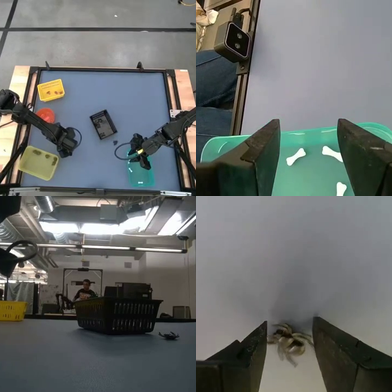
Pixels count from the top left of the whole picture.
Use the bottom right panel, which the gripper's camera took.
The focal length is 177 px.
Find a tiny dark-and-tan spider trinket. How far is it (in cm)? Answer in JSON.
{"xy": [288, 343], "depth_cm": 11.6}
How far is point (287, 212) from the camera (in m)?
0.089
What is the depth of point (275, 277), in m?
0.102
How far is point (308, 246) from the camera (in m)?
0.094
